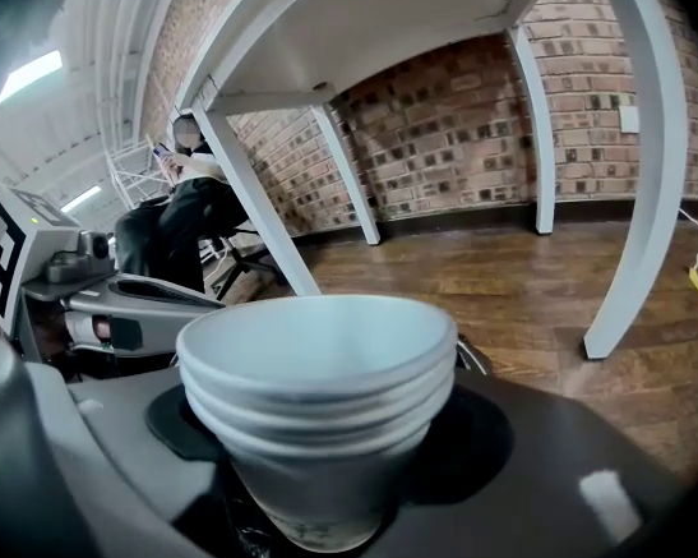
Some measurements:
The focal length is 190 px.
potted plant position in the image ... can't see any potted plant
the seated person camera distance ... 598 mm
